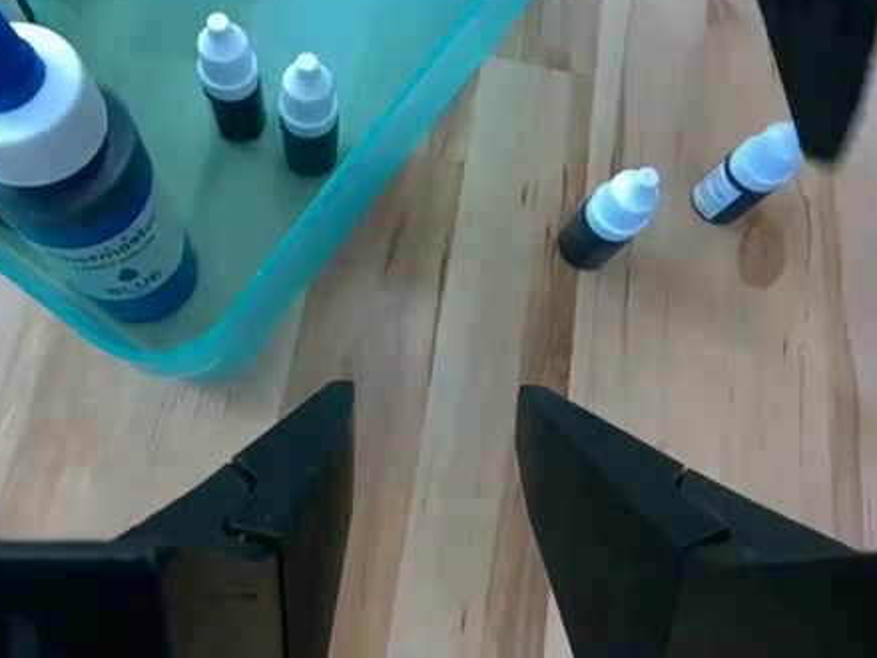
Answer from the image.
Reading the image from its right edge, does the small bottle at (612, 216) come later than the blue bottle at (40, 130)? -> no
Which side of the blue bottle at (40, 130), left or right in the camera view, faces away from the small bottle at (612, 216)? -> left
